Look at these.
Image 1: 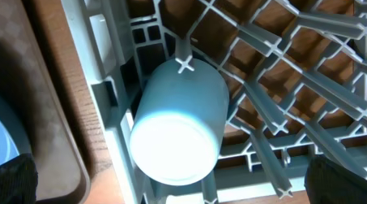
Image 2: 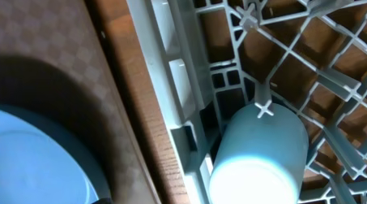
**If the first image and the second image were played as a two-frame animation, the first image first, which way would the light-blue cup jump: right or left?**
Right.

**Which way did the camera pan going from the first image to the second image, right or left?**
Left.

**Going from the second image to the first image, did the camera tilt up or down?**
Down.

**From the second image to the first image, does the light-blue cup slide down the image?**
No.

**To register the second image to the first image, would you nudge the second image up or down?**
Up.

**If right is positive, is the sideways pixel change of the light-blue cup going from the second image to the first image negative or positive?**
Negative.

